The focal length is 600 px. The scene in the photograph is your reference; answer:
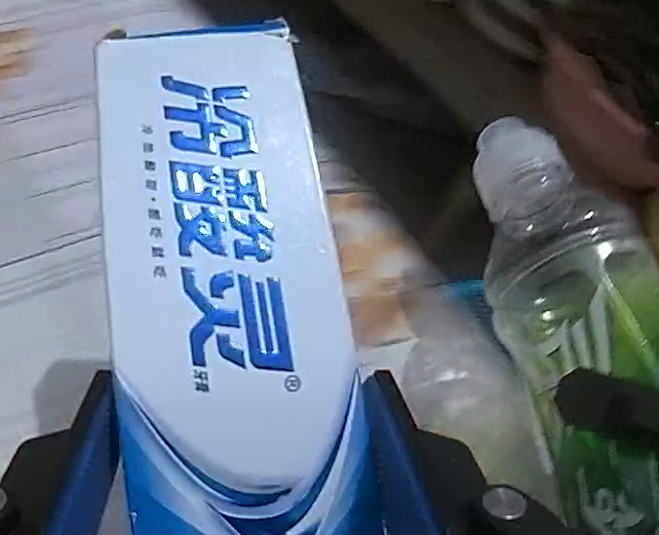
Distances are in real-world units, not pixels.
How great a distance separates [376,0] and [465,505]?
2.721 feet

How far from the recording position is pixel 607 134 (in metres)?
0.64

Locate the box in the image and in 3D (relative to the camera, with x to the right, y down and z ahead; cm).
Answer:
(225,271), at (-1.9, 0.1, 10.8)

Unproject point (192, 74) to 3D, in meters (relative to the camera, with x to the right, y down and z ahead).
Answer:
(-0.029, -0.042, 0.122)

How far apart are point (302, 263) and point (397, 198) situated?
0.97m

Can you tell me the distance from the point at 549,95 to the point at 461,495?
73.6 centimetres

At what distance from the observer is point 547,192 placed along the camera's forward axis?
0.665 ft

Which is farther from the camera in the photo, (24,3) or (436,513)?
(24,3)

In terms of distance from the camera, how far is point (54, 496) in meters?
0.07

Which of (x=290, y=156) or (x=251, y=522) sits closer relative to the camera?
(x=251, y=522)

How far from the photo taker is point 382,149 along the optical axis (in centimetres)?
114.1

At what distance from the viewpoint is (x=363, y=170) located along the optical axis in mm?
1085

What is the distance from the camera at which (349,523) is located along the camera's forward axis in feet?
0.31

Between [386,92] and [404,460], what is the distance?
3.807 ft

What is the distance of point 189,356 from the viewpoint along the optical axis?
0.10 meters

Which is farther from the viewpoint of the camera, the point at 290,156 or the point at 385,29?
the point at 385,29

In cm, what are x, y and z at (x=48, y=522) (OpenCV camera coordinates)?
(-3.5, 3.4, 6.6)

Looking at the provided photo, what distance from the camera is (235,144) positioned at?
118mm
